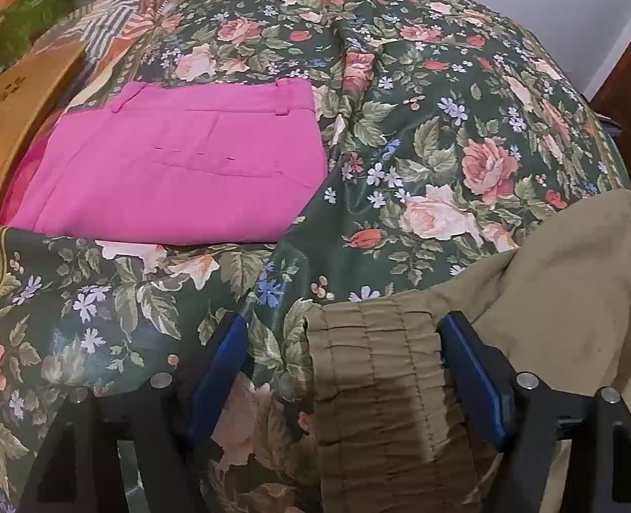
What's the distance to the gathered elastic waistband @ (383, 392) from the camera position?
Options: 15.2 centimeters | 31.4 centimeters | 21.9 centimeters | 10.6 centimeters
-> 10.6 centimeters
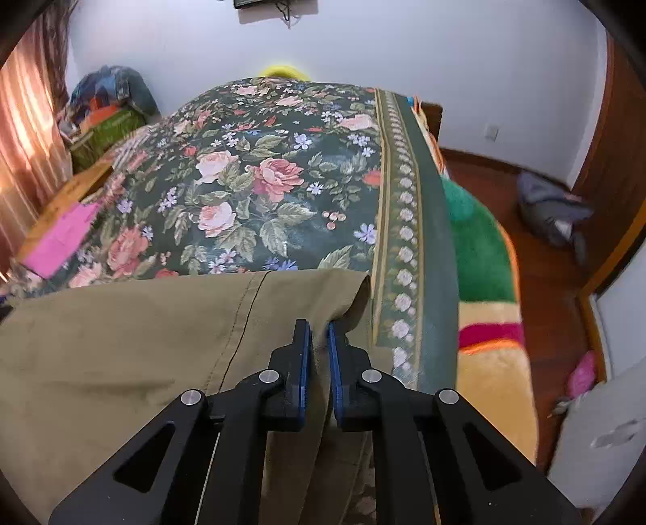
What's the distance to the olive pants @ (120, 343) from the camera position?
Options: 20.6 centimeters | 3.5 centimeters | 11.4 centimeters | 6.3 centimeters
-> 11.4 centimeters
